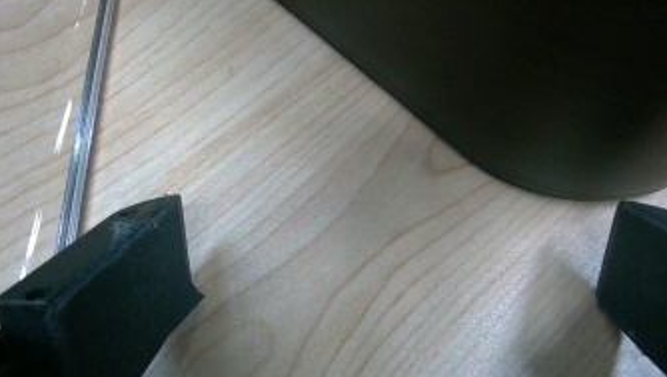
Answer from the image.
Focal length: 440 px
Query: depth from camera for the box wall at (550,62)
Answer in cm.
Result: About 7 cm.
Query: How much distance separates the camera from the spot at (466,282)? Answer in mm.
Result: About 95 mm.
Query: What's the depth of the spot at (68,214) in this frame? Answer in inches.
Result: About 4 in.
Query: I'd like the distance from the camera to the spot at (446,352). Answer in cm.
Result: About 9 cm.
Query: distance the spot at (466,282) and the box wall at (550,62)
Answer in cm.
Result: About 5 cm.
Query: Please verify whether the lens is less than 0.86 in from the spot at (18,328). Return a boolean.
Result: False
